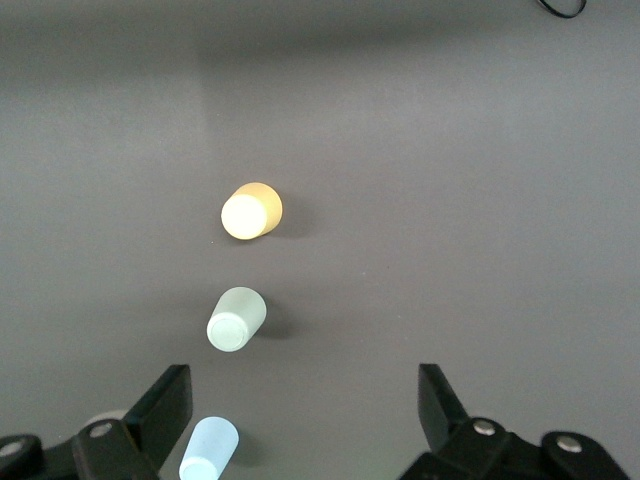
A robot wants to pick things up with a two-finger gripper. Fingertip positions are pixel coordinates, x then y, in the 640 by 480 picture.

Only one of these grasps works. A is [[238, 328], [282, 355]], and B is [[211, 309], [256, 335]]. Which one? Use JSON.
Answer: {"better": "B", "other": "finger_hits_object"}

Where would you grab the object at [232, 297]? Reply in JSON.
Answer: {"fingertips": [[209, 306], [259, 336]]}

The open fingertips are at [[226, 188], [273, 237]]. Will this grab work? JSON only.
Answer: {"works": true}

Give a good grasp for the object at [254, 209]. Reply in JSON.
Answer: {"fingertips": [[237, 185], [267, 238]]}

